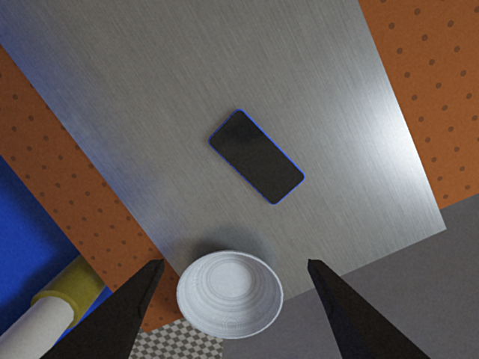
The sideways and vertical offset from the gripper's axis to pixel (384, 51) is 20.0cm right and 14.9cm up.
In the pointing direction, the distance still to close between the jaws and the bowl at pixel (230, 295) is 26.0cm.
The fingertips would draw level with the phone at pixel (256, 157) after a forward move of 25.2cm.
